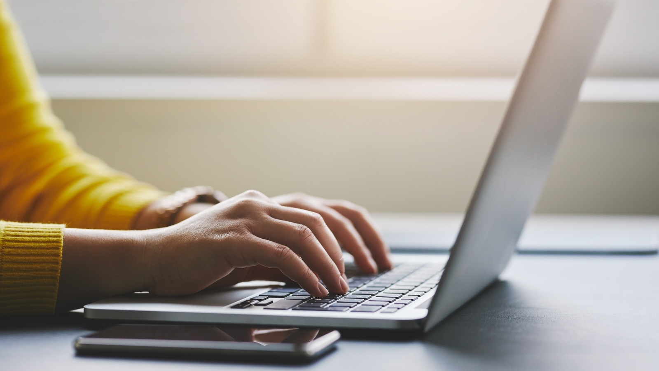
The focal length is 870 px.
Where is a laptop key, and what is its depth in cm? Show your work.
Location: (283, 304)
Edges: (263, 308), (301, 301)
Apparent size = sqrt((301 - 263)^2 + (308 - 301)^2) = 39 px
Actual size: about 2.5 cm
Depth = focal length * actual size / apparent size = 870 * 2.5 / 39 = 55.8 cm
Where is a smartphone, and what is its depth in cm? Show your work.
Location: (208, 341)
Edges: (75, 341), (335, 342)
Apparent size = sqrt((335 - 75)^2 + (342 - 341)^2) = 260 px
Actual size: about 14.8 cm
Depth = focal length * actual size / apparent size = 870 * 14.8 / 260 = 49.5 cm
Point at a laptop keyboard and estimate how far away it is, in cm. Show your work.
Location: (360, 291)
Edges: (231, 307), (439, 279)
Apparent size = sqrt((439 - 231)^2 + (307 - 279)^2) = 210 px
Actual size: about 14.7 cm
Depth = focal length * actual size / apparent size = 870 * 14.7 / 210 = 60.9 cm
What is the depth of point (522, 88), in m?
0.503
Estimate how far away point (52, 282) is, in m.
0.584
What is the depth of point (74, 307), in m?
0.597
